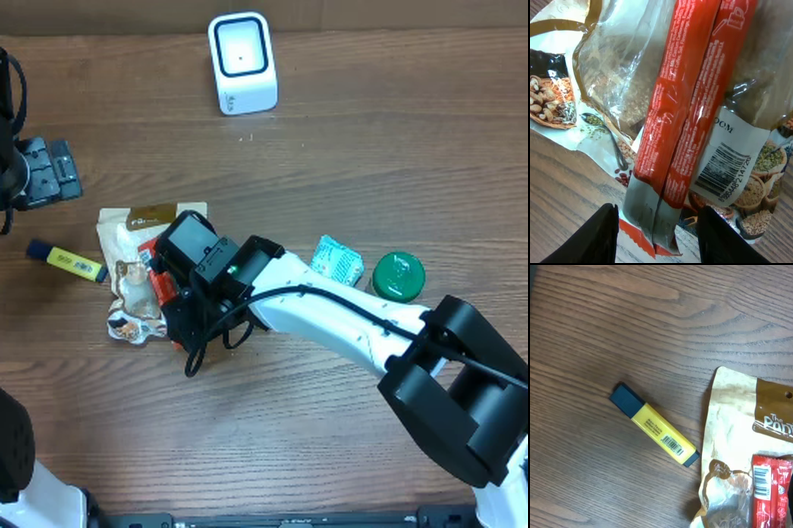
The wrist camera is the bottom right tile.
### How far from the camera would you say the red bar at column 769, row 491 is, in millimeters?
Maybe 229 mm.

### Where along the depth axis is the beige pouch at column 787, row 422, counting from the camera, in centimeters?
I'd say 22.8 cm.

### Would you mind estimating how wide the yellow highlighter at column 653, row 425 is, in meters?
It's about 0.024 m across.

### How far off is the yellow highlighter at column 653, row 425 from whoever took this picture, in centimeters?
25.4 cm, roughly.

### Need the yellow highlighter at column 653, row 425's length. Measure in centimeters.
11.6 cm or so.

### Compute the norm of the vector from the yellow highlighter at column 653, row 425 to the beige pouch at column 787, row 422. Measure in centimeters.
Somewhere around 13.0 cm.

